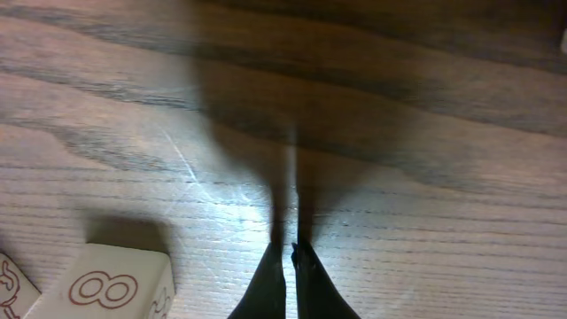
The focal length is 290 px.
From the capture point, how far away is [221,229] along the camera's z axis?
93 millimetres

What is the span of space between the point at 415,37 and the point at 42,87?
85mm

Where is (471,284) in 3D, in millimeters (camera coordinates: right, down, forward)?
(69, 46, 103)

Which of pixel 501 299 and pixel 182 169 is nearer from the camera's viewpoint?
pixel 182 169

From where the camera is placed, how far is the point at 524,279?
0.100 m

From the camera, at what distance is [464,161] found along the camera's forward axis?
74 millimetres

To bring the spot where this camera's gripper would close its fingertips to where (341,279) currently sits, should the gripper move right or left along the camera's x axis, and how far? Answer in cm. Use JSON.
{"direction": "right", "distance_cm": 2.2}

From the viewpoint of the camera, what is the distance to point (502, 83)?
62 millimetres

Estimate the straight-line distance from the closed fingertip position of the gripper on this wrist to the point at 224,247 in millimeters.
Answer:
20

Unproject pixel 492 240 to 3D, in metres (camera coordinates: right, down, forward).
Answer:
(0.067, 0.026, 0.090)

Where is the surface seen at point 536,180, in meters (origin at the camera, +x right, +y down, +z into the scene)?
(0.068, 0.006, 0.076)

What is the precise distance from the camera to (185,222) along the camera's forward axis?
92 mm

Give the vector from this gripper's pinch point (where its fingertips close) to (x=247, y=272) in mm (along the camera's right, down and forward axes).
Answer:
(-12, 7, 10)

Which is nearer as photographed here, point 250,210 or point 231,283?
point 250,210

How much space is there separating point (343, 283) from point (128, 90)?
94 mm

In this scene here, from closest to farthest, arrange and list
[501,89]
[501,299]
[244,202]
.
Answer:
[501,89] < [244,202] < [501,299]

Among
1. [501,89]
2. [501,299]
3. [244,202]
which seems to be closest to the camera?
[501,89]

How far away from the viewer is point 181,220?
9.1 centimetres

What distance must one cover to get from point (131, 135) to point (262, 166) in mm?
35

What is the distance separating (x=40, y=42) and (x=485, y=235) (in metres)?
0.129

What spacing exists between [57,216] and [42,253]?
2.5 cm

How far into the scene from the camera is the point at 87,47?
6.2cm

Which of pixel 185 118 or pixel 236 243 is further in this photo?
pixel 236 243

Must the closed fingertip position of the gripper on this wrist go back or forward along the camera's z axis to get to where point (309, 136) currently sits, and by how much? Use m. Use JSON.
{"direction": "back", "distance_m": 0.023}

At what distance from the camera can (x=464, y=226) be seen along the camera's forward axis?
0.087 m

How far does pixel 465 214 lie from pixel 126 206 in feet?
0.337

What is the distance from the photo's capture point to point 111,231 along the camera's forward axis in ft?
0.316
